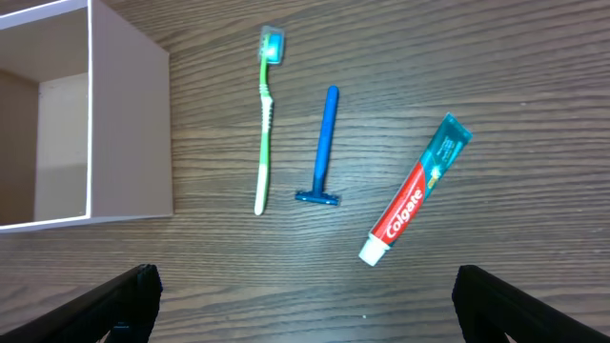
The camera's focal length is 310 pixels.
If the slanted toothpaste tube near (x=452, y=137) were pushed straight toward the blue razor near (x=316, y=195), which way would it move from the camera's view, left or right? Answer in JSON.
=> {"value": "left"}
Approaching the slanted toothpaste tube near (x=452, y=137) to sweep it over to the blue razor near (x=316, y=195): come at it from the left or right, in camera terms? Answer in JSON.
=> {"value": "right"}
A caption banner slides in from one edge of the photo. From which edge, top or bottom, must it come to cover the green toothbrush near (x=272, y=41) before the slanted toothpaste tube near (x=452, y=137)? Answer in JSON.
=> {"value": "top"}
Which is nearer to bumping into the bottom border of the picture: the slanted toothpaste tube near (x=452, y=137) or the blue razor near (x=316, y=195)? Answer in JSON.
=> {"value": "the blue razor"}
